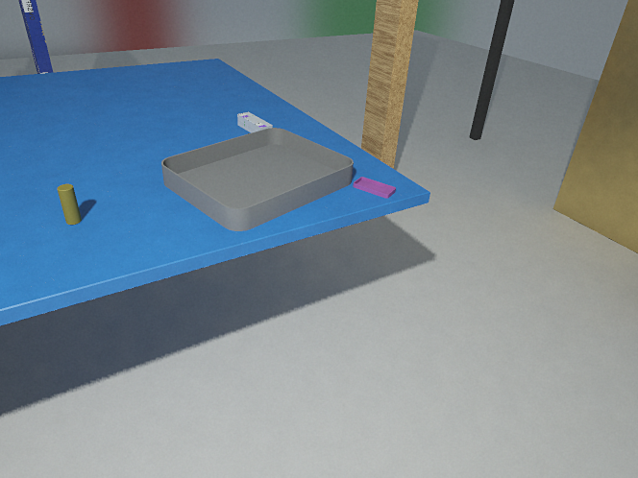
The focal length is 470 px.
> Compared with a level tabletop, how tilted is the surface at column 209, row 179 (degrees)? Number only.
0
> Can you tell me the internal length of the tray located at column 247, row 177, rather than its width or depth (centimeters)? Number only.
33.8
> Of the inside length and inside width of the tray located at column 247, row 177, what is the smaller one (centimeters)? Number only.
28.1
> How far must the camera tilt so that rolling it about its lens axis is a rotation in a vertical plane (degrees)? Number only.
34
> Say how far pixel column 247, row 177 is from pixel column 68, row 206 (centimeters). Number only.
37.3
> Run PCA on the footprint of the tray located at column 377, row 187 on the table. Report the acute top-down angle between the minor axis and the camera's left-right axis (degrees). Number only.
58
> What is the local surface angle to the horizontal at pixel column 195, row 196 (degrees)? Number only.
90
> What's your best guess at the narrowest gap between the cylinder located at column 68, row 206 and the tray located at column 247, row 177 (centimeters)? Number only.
18.9
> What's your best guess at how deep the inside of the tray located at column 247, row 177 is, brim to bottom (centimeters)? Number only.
4.5
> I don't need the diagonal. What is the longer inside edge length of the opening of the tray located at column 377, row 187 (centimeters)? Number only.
8.5
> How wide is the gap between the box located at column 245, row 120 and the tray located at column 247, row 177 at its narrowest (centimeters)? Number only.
4.8
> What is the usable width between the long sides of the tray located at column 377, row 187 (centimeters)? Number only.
3.9
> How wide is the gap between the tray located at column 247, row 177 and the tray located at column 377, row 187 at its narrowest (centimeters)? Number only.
1.0
